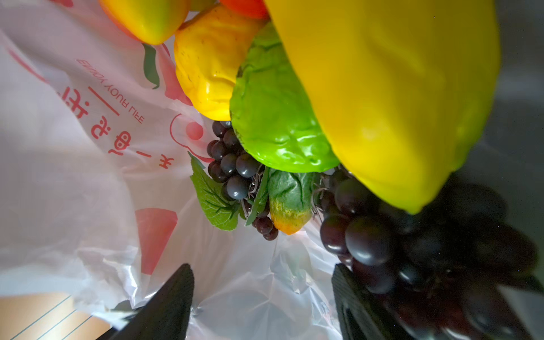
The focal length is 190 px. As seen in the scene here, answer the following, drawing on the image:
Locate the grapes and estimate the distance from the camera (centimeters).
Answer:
[368, 241], 7.5 centimeters

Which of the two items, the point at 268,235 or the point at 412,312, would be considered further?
the point at 268,235

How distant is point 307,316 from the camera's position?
15.9 centimetres

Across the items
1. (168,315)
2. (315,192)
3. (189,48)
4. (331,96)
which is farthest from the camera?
(315,192)

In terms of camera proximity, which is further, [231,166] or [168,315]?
[231,166]

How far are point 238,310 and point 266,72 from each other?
0.563 ft

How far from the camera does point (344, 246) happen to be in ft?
0.292

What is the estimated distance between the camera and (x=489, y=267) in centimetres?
6.3

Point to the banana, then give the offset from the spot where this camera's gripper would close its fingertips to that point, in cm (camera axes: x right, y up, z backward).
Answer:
(397, 88), offset (3.2, 6.9, 4.8)

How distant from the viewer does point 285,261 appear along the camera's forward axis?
0.623 feet

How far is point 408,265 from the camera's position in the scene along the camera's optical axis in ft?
0.275

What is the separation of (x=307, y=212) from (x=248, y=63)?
0.398 feet

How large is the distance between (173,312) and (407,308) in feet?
0.319

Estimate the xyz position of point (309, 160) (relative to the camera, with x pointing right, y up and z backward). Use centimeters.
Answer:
(1.9, 0.2, -8.4)

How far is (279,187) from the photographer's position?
15.1 cm

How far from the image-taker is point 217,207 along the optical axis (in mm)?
161

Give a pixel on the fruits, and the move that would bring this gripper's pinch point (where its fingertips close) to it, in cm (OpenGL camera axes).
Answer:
(273,118), offset (0.2, 6.9, 1.7)

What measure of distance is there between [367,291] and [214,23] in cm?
13.6

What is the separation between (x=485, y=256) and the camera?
65mm

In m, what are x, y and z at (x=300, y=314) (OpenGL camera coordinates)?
(0.029, -0.116, -0.159)
